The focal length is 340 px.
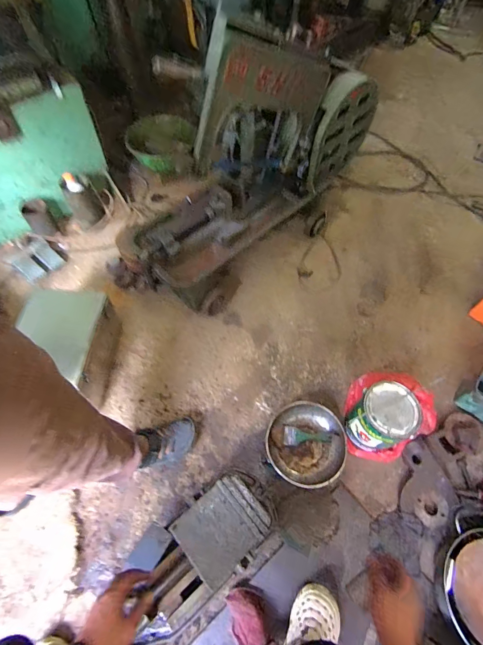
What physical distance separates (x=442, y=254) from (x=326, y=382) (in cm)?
92.1

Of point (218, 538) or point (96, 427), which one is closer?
point (96, 427)

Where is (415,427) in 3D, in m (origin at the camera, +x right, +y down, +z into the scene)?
(0.494, 0.297, 0.973)

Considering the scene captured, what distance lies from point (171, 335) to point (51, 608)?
2.885 ft

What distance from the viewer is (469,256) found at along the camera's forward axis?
159.5cm

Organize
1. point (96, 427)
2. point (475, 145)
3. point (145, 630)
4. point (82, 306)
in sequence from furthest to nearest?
point (475, 145), point (82, 306), point (145, 630), point (96, 427)

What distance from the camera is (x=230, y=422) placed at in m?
1.191

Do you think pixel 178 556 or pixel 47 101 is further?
pixel 47 101

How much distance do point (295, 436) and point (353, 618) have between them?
47.4 centimetres

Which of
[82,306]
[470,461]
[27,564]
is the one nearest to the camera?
[27,564]

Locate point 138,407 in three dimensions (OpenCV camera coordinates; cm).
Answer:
(-37.0, 30.4, 122.9)

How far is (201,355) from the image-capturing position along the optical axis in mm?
1303

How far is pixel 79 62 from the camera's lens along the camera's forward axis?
67.78 inches

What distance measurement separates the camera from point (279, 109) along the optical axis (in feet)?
3.853

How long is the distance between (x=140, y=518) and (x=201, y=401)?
15.65 inches

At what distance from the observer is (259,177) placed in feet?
4.301

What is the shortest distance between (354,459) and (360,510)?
14.7 cm

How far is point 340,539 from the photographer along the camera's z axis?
3.251 feet

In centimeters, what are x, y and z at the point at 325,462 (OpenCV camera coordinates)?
(27.4, 45.4, 111.2)

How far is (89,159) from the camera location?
5.244 ft

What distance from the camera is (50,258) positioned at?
1.553m

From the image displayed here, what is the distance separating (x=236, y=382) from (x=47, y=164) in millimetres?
1247

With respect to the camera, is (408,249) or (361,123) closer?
(361,123)
